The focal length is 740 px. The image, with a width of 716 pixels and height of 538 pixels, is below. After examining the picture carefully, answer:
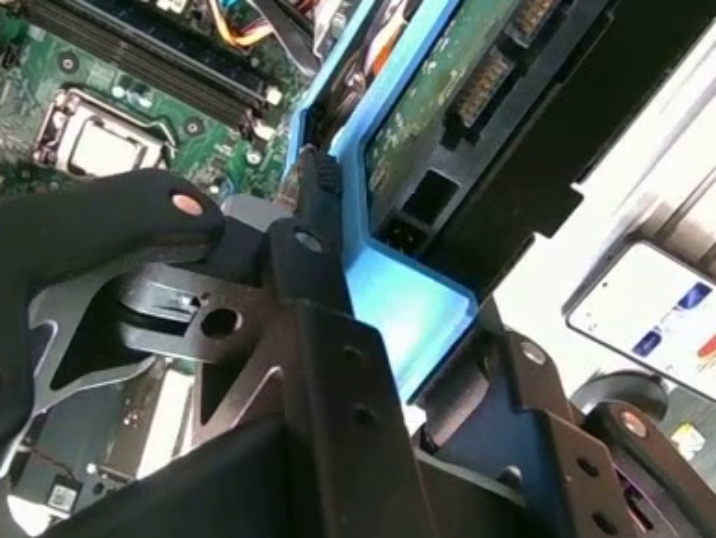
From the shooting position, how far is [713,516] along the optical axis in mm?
102

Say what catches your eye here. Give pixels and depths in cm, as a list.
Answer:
- disk [516, 4]: 11.2 cm

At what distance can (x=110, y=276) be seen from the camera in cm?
9.3

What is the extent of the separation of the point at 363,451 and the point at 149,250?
0.136 ft

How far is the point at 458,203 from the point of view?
122 millimetres

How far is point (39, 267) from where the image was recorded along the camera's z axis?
0.082 metres

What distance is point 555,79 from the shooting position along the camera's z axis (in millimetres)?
108

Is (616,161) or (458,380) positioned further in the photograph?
(616,161)

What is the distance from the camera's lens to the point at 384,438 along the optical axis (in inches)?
3.10

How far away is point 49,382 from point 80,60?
0.349 metres

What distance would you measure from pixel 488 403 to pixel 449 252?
0.026 meters

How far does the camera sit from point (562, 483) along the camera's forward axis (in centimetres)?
8.8

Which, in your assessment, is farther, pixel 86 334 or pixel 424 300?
pixel 424 300

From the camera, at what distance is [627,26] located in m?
0.102

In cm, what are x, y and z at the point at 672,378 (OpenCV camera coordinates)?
(22.5, 7.9, 53.5)

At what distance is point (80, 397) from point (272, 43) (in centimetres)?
23.7

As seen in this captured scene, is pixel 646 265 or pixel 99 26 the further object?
pixel 646 265

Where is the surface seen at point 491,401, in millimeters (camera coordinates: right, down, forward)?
(21, 21, 116)
